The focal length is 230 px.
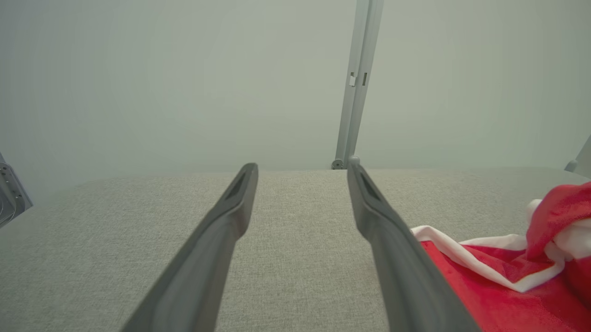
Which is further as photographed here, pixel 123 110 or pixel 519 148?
pixel 519 148

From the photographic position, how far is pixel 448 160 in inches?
30.71

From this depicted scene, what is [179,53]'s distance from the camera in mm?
531

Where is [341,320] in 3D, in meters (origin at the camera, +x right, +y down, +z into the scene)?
(0.036, 0.128, 0.173)

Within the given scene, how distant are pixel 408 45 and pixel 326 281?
631 millimetres

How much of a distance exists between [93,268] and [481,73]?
3.073 ft

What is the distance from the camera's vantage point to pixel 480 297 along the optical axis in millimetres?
198

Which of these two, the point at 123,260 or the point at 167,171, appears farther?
the point at 167,171

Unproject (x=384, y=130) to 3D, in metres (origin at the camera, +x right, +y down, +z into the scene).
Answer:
(0.277, -0.087, 0.703)

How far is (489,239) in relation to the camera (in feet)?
0.793

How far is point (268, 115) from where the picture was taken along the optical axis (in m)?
0.626

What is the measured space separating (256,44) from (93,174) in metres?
0.607

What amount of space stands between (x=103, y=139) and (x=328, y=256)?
69.1cm

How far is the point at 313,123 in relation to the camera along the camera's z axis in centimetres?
65.4

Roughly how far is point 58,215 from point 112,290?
0.584ft

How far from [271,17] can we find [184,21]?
0.198 meters

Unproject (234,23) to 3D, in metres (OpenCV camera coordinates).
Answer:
(-0.142, -0.314, 0.517)

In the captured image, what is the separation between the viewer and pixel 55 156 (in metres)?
0.601

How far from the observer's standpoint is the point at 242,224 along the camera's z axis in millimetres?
81

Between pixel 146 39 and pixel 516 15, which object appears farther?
pixel 516 15

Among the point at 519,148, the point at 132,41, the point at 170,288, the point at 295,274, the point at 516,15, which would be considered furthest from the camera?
the point at 519,148

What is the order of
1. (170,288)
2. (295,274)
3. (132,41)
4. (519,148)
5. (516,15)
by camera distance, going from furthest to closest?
(519,148) → (516,15) → (132,41) → (295,274) → (170,288)

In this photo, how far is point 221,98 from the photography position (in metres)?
0.590
